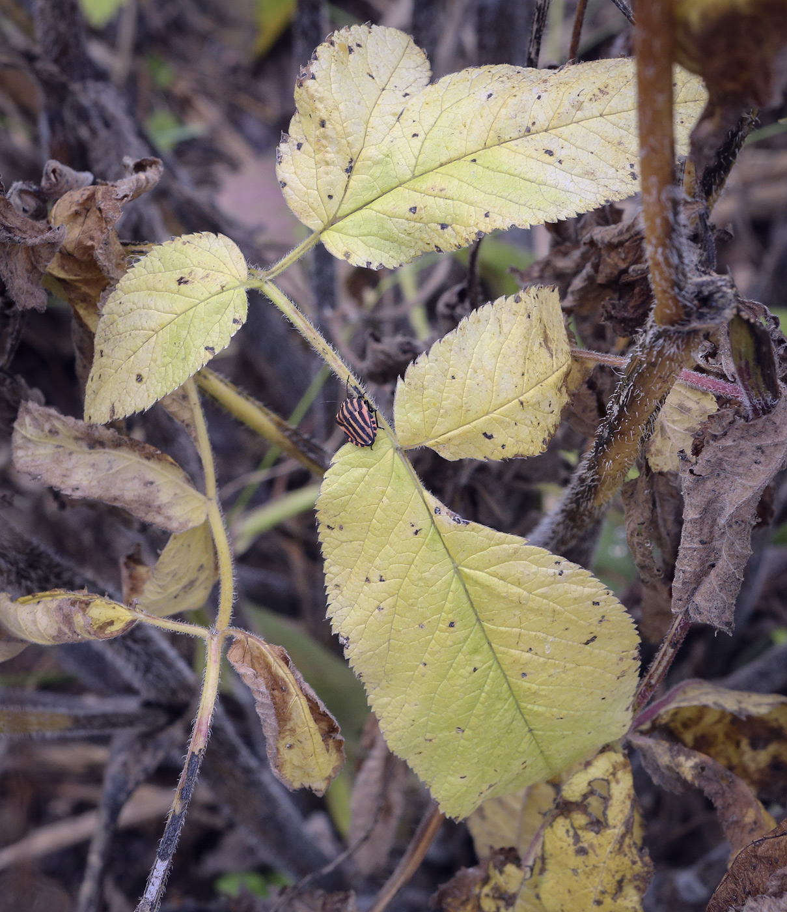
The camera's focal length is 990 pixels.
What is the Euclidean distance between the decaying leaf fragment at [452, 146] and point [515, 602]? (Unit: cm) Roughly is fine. About 9 cm.
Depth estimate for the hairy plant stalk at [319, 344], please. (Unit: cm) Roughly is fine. About 19 cm.
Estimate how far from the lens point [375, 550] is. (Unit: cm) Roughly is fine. About 19 cm.
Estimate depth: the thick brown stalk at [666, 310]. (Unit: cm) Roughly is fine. About 18 cm.
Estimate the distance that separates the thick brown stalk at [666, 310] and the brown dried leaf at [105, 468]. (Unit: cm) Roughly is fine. About 12 cm.
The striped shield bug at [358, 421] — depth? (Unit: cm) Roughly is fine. About 19 cm.
